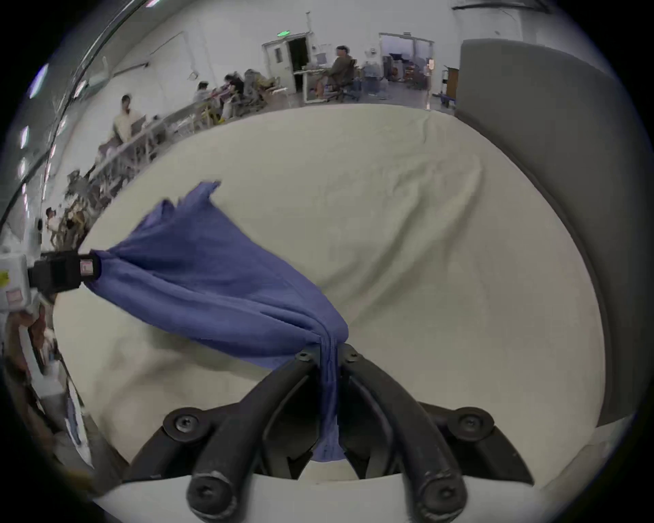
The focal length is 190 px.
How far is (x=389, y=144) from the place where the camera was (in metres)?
0.443

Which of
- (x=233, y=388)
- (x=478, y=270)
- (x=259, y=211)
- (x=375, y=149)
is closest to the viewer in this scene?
(x=233, y=388)

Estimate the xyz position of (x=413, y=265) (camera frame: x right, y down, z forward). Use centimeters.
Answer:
(10.8, 0.5, 22.7)

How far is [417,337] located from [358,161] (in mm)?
370

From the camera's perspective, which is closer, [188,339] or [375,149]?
[188,339]

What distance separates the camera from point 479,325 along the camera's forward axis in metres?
0.173

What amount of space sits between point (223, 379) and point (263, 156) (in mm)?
509

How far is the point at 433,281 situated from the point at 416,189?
191 millimetres

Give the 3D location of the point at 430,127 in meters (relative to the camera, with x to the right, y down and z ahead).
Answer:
(0.393, -0.509, 0.550)

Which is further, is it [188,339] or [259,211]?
[259,211]

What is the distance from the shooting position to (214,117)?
129.52 inches

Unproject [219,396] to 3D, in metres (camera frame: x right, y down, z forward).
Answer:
(-0.114, 0.143, 0.152)

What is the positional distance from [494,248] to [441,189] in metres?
0.152

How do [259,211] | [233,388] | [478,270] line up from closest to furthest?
[233,388], [478,270], [259,211]

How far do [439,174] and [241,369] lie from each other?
48.4cm

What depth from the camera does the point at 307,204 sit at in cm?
31.2

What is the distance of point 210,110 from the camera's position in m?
3.106

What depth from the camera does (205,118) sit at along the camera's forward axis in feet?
10.437

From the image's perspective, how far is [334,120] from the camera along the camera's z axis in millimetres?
618

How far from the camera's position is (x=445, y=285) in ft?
0.678

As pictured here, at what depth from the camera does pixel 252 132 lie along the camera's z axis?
64.9 centimetres

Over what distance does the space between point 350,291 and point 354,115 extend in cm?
77.5
